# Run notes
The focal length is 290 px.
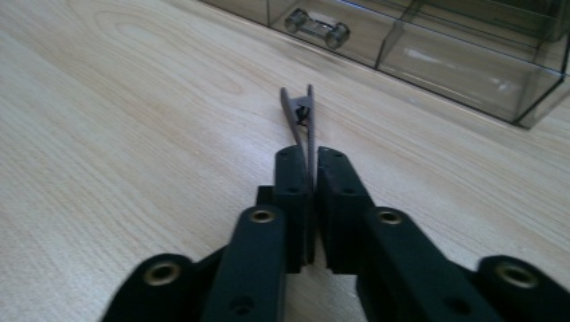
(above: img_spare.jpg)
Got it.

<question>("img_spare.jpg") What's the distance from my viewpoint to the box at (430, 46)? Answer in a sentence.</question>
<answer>From where the picture was taken, the box at (430, 46) is about 132 mm away.</answer>
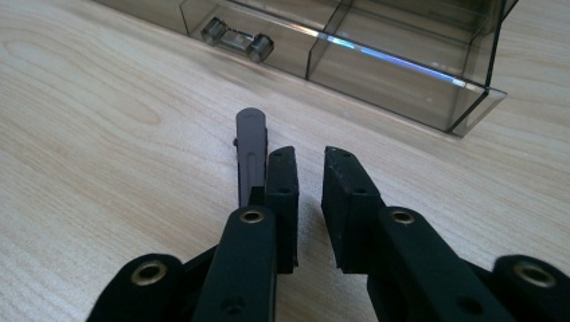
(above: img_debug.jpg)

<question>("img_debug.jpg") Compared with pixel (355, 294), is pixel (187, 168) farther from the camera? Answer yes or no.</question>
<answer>Yes.</answer>
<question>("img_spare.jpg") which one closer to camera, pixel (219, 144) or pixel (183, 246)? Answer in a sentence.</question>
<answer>Weighing pixel (219, 144) against pixel (183, 246) for camera distance, the nearer is pixel (183, 246).</answer>
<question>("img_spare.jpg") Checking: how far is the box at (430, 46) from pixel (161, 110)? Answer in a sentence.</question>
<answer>Measured point to point, the box at (430, 46) and pixel (161, 110) are 129 mm apart.</answer>
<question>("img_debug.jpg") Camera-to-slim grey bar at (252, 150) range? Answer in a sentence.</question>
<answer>In camera coordinates, the slim grey bar at (252, 150) has a depth of 112 mm.</answer>
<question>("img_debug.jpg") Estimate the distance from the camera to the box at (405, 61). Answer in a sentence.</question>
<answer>The box at (405, 61) appears at a camera distance of 113 mm.</answer>
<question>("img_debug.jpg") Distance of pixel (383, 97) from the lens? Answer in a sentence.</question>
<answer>Pixel (383, 97) sits 134 mm from the camera.</answer>
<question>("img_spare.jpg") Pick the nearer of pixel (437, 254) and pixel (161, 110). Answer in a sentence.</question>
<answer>Comparing pixel (437, 254) with pixel (161, 110), the nearer to the camera is pixel (437, 254).</answer>
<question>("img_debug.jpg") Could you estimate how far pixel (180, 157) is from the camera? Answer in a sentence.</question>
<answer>Pixel (180, 157) has a depth from the camera of 124 mm.</answer>
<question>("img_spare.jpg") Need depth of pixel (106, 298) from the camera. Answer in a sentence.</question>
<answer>The distance from the camera to pixel (106, 298) is 94 mm.</answer>
